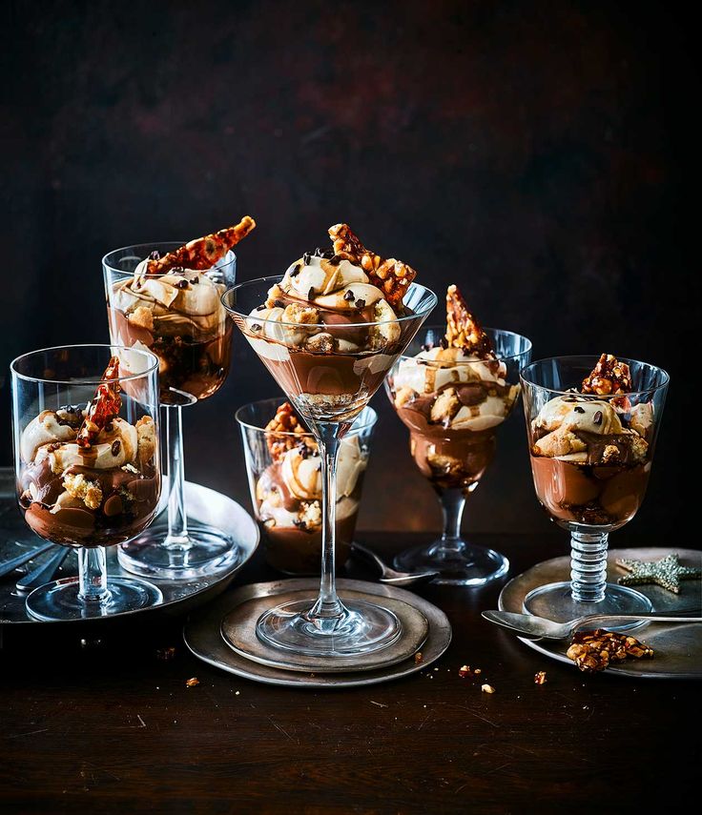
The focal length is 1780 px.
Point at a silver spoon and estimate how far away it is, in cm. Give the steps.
Pixel: (390, 572)
Edge pixels: (351, 551), (427, 581)
Size in the image = sqrt((427 - 351)^2 + (581 - 551)^2) = 82 px
Real size ≈ 4.7 cm
Distance from the camera = focal length * real size / size in the image = 1780 * 4.7 / 82 = 102.0 cm
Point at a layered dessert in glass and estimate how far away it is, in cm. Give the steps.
Pixel: (455, 425)
Edge pixels: (449, 582), (461, 294)
Size in the image = sqrt((461 - 449)^2 + (582 - 294)^2) = 288 px
Real size ≈ 16.9 cm
Distance from the camera = focal length * real size / size in the image = 1780 * 16.9 / 288 = 104.5 cm
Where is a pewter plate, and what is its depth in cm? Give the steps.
Pixel: (256, 671)
Edge pixels: (183, 637), (450, 637)
Size in the image = 450 - 183 = 267 px
Real size ≈ 14.0 cm
Distance from the camera = focal length * real size / size in the image = 1780 * 14.0 / 267 = 93.3 cm
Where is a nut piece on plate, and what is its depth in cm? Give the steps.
Pixel: (604, 649)
Edge pixels: (566, 652), (651, 648)
Size in the image = sqrt((651 - 566)^2 + (652 - 648)^2) = 85 px
Real size ≈ 4.4 cm
Distance from the camera = focal length * real size / size in the image = 1780 * 4.4 / 85 = 92.1 cm
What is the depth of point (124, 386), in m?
0.90
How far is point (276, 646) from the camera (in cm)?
92.4
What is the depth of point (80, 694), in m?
0.89
